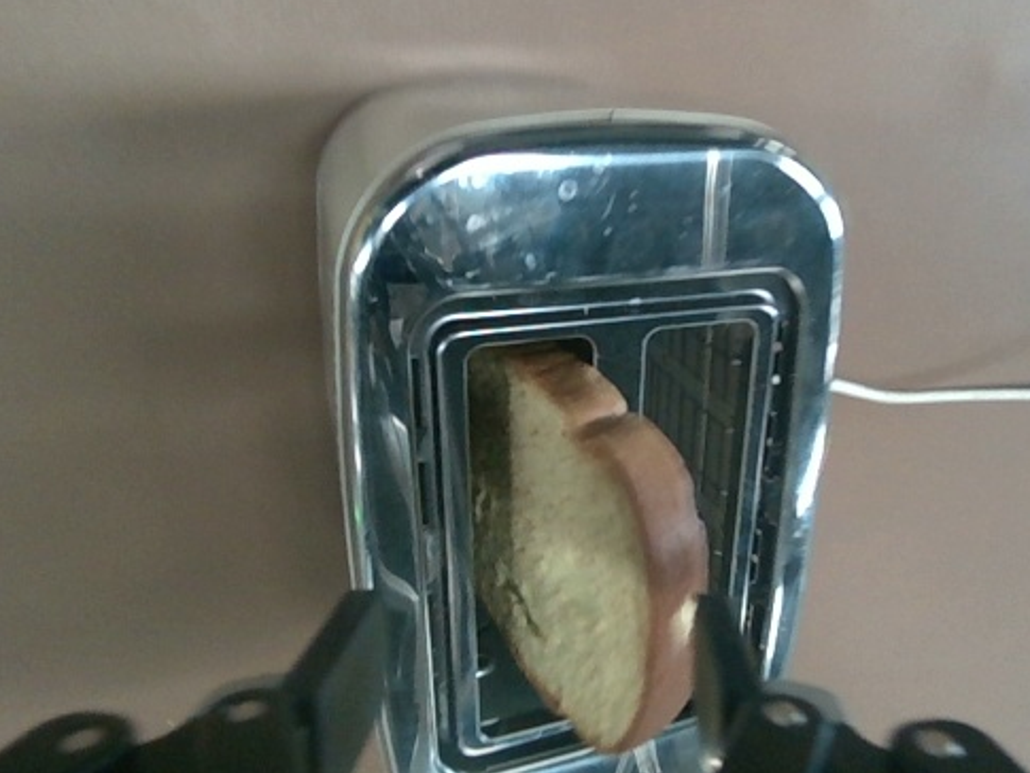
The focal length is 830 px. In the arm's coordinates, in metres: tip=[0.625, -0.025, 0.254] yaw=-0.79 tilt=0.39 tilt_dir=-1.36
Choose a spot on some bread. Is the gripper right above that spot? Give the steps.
Bread: pixel (587, 531)
Where the gripper would land: (466, 460)
Error right in the picture: about 0.023 m
Error up in the picture: about -0.006 m
Picture right, in the arm's axes = (cos(yaw), sin(yaw)) = (cos(-0.79), sin(-0.79)) = (0.704, -0.710)
Picture up, in the arm's axes = (-sin(yaw), cos(yaw)) = (0.710, 0.704)
Move = error right * picture right + error up * picture up = 0.023 * (0.704, -0.710) + (-0.006) * (0.710, 0.704) = (0.012, -0.021) m
New position = tip + move = (0.625, -0.025) + (0.012, -0.021) = (0.637, -0.046) m
Length of the move = sqrt(0.012^2 + (-0.021)^2) = 0.024 m
Lined up (within 0.02 m)? 0.024 >= 0.02, so no
